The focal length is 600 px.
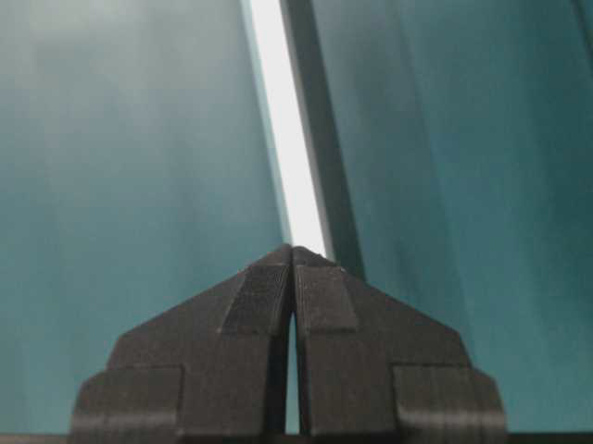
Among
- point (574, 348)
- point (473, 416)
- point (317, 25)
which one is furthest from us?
point (317, 25)

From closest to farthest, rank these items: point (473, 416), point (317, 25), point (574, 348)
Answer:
point (473, 416)
point (574, 348)
point (317, 25)

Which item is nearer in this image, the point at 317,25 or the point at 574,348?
the point at 574,348

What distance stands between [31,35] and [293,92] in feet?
0.600

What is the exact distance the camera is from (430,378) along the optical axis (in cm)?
7.8

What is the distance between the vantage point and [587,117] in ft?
1.083

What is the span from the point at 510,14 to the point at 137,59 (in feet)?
0.744

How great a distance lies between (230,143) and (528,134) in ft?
0.564

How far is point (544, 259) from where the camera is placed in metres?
0.325

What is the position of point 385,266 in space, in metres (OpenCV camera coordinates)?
(0.053, 0.020, 0.341)

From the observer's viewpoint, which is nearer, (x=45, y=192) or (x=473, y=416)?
(x=473, y=416)

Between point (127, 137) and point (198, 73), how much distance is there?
60mm

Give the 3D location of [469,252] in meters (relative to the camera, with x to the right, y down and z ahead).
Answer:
(0.098, 0.012, 0.334)

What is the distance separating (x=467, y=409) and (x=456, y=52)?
30.8 centimetres

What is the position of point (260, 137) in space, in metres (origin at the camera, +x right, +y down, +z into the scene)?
(-0.019, -0.056, 0.363)

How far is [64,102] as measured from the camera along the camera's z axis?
0.387 m

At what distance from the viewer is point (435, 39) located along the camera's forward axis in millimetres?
352

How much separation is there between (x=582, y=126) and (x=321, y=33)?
15.9 cm

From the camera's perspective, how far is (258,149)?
14.26 inches

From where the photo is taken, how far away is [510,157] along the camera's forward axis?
336 mm

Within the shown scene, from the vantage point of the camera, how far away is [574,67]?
0.335 metres

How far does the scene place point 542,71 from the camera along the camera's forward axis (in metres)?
0.338

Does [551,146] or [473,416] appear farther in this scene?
[551,146]
